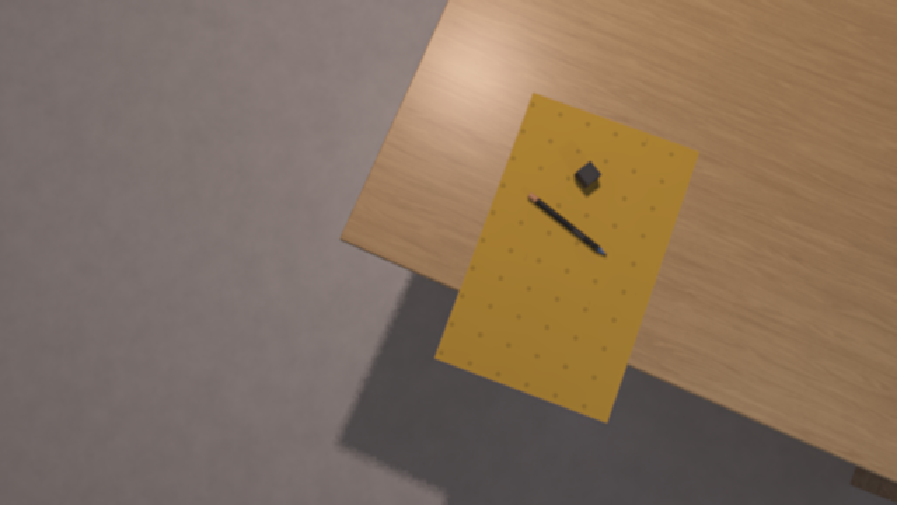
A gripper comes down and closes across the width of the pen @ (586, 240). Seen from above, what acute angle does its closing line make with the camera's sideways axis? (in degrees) 46
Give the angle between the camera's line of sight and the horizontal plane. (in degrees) 84
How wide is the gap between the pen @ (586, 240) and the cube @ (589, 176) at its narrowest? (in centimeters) 5.6
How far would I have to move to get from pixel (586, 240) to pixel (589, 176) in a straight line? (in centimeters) 9.7
